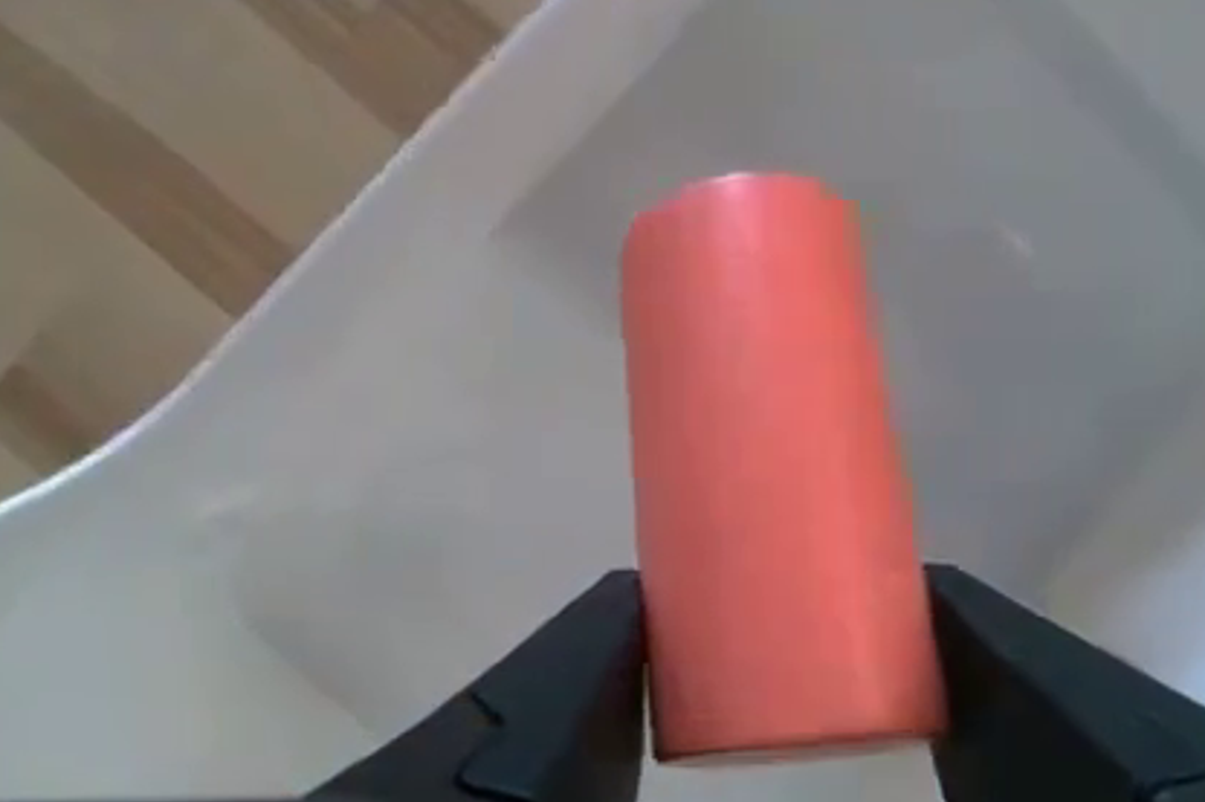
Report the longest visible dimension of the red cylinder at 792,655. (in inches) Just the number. 2.3
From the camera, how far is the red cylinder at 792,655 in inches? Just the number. 3.4
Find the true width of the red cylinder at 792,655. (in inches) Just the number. 1.1
